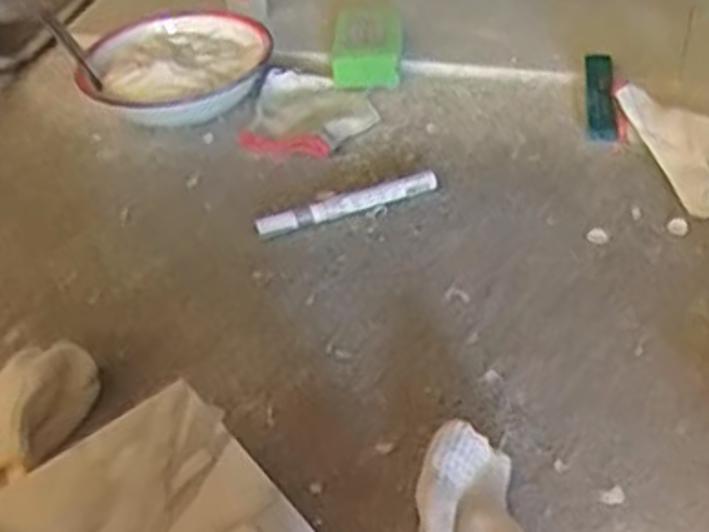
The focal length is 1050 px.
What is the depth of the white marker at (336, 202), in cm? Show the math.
Opposite edges: (254, 230), (437, 179)
Real span across the view ≈ 14.5 cm
Apparent span = sqrt((437 - 254)^2 + (230 - 179)^2) = 190 px
Distance from the camera = focal length * real span / apparent span = 1050 * 14.5 / 190 = 80.1 cm
